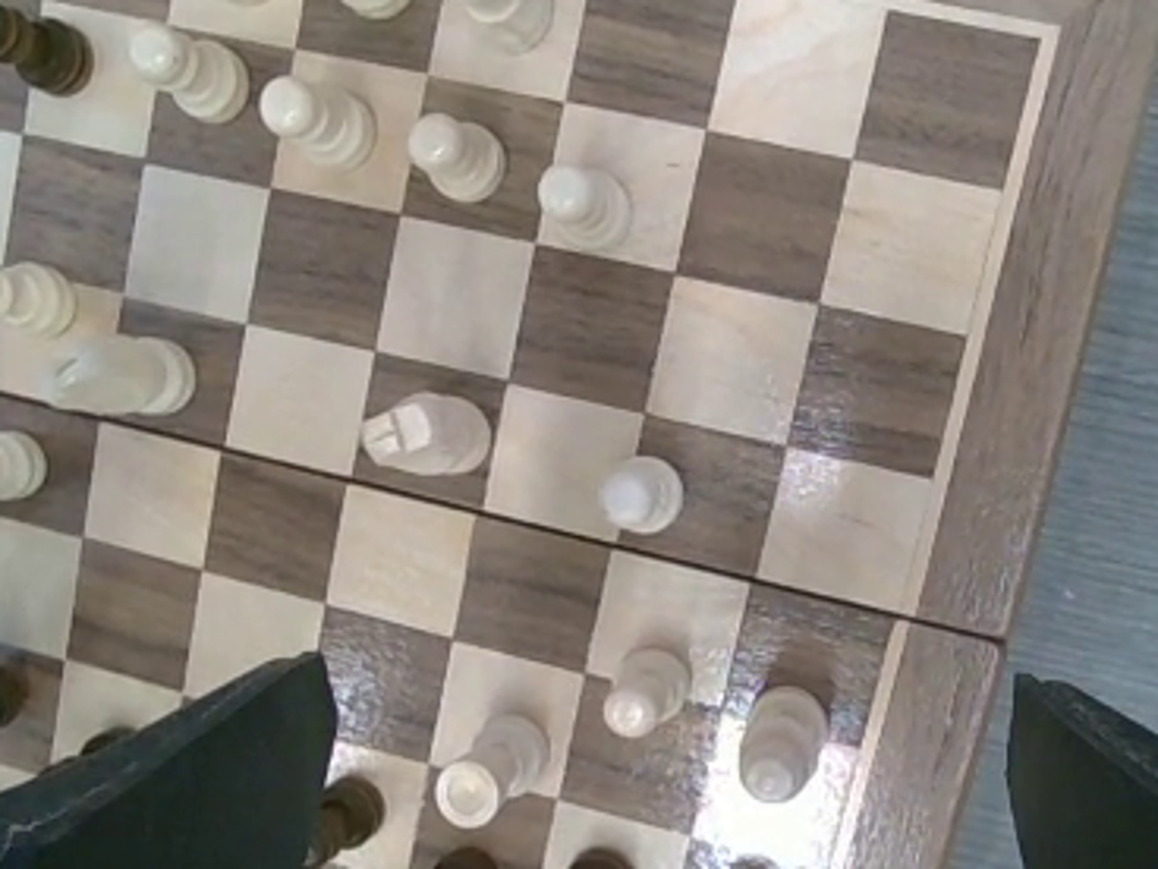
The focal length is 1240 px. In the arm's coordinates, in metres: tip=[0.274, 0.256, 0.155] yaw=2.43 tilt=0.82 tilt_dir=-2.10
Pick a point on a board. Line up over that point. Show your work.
Board: at (829, 322)
Where the gripper would land: (770, 607)
Error right in the picture ≈ 0.011 m
Error up in the picture ≈ 0.059 m
Picture right, in the arm's axes = (cos(yaw), sin(yaw)) = (cos(2.43), sin(2.43)) = (-0.757, 0.653)
Picture up, in the arm's axes = (-sin(yaw), cos(yaw)) = (-0.653, -0.757)
Move = error right * picture right + error up * picture up = 0.011 * (-0.757, 0.653) + 0.059 * (-0.653, -0.757) = (-0.047, -0.037) m
Target = tip + move = (0.274, 0.256) + (-0.047, -0.037) = (0.227, 0.219) m
Distance to move = sqrt((-0.047)^2 + (-0.037)^2) = 0.060 m
Lined up before moving (within 0.02 m)? 0.060 >= 0.02, so no
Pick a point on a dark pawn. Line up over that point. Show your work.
Dark pawn: at (45, 55)
Where the gripper would land: (770, 607)
Error right in the picture ≈ -0.153 m
Error up in the picture ≈ 0.115 m
Picture right, in the arm's axes = (cos(yaw), sin(yaw)) = (cos(2.43), sin(2.43)) = (-0.757, 0.653)
Picture up, in the arm's axes = (-sin(yaw), cos(yaw)) = (-0.653, -0.757)
Move = error right * picture right + error up * picture up = -0.153 * (-0.757, 0.653) + 0.115 * (-0.653, -0.757) = (0.041, -0.187) m
Target = tip + move = (0.274, 0.256) + (0.041, -0.187) = (0.315, 0.069) m
Distance to move = sqrt(0.041^2 + (-0.187)^2) = 0.191 m
Lined up before moving (within 0.02 m)? 0.191 >= 0.02, so no
